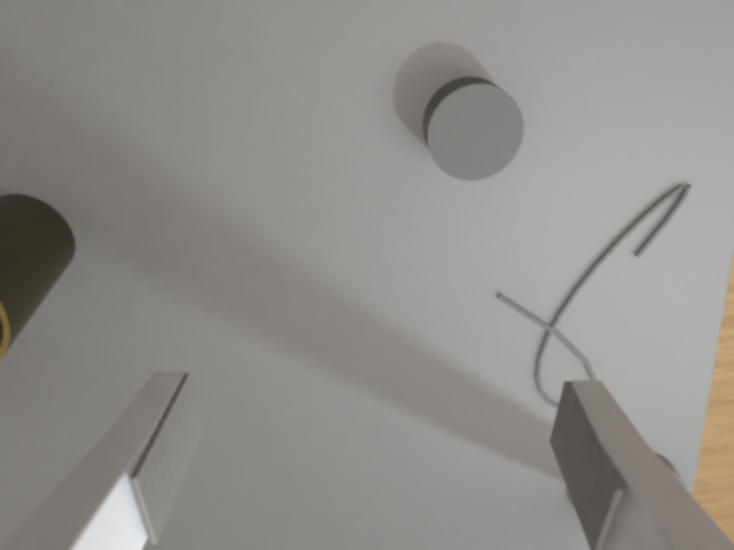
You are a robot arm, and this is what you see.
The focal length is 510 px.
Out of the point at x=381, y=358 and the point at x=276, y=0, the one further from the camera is the point at x=381, y=358.
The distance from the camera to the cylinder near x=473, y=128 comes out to 27.6 centimeters.
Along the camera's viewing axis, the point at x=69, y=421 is 41.7 centimeters out.
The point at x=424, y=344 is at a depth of 38.0 centimeters.
